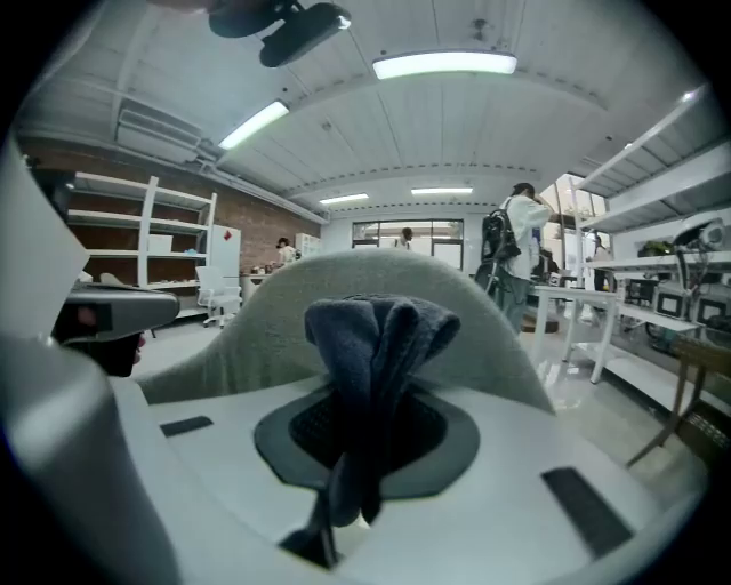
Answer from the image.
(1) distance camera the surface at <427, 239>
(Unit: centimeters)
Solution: 474.0 cm
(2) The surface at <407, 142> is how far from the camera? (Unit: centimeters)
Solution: 218.7 cm
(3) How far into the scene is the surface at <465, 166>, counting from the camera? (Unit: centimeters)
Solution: 255.9 cm
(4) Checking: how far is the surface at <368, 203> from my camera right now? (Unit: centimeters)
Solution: 472.5 cm
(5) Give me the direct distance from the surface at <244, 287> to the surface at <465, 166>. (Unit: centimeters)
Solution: 471.5 cm
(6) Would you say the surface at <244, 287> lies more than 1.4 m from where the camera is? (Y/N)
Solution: Y
